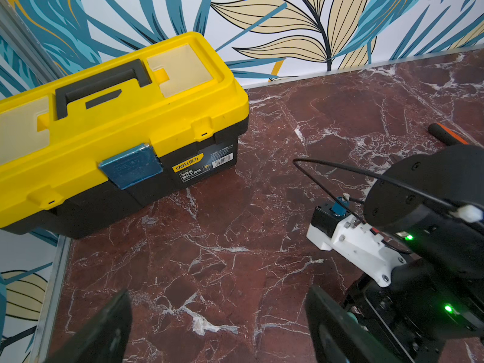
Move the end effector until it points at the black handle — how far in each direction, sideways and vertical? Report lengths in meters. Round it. 0.16 m to the left and 0.07 m up in the end effector's frame.
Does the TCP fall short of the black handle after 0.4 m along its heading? No.
